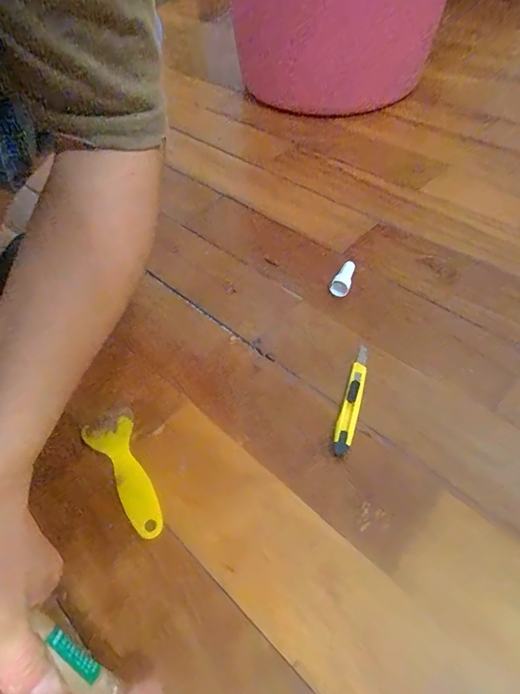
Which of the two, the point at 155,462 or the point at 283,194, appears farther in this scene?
the point at 283,194

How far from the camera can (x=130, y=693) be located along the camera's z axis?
229 millimetres

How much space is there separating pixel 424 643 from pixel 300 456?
0.16 m

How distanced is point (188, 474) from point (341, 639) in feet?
0.56

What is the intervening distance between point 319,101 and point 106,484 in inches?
25.93

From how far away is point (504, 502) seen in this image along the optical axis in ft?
1.11

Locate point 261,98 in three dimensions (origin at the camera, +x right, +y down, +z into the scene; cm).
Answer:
(0.3, -45.4, 75.9)

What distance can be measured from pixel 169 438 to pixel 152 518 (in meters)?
0.07

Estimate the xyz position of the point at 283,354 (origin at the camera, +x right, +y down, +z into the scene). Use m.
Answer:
(0.025, 0.007, 0.440)

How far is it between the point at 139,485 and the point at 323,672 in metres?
0.20

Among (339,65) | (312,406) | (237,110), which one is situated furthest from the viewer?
(237,110)

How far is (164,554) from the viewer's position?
1.081 ft

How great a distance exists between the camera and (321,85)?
0.66 m

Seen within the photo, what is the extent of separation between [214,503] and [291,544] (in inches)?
2.82

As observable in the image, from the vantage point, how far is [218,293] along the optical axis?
0.51 meters

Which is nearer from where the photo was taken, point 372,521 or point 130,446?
point 372,521

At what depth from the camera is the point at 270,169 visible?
0.70 metres

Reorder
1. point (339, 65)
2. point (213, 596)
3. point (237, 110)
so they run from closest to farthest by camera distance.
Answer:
point (213, 596), point (339, 65), point (237, 110)

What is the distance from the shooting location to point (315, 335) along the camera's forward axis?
0.46 meters

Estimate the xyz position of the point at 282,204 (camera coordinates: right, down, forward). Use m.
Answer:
(0.037, -0.231, 0.674)

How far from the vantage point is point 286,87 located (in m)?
0.72

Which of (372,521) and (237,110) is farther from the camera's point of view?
(237,110)

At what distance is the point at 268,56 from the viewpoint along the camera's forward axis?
2.344 feet
